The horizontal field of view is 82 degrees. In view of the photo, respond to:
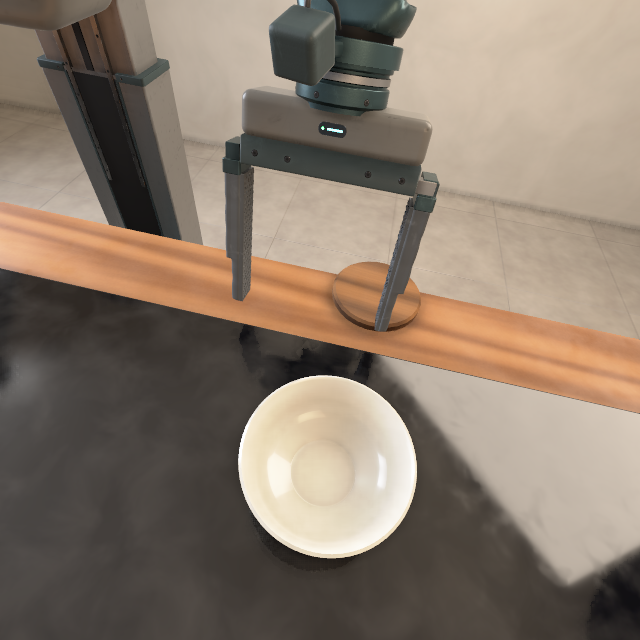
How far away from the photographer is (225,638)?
23.1cm

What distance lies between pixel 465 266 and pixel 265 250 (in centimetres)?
103.4

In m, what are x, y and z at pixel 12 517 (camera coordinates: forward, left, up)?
(0.260, 0.216, -0.139)

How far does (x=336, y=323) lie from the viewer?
43.1 centimetres

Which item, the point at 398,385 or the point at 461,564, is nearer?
the point at 461,564

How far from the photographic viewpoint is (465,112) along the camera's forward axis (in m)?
1.998

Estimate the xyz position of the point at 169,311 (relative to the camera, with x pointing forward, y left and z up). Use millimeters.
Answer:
(385, 156, 9)

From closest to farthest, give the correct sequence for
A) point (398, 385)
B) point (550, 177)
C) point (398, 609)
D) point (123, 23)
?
point (398, 609) → point (398, 385) → point (123, 23) → point (550, 177)

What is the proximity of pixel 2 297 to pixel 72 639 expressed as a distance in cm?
31.5

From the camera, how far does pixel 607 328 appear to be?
5.722ft

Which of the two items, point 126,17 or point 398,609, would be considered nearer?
point 398,609

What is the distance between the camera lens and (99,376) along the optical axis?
332 mm

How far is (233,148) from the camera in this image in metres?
0.277

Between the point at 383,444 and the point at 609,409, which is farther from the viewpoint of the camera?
the point at 609,409

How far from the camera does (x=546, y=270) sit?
1.967 meters

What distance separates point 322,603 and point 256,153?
1.023 ft

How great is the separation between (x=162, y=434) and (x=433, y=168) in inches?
92.71

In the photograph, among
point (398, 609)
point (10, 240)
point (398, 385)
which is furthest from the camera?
point (10, 240)

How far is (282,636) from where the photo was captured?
0.234 meters

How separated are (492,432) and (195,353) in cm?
28.5

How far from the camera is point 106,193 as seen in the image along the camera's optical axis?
40.32 inches

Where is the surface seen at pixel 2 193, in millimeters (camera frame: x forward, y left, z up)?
(1941, 1663, 663)

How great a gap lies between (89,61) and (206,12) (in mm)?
1539
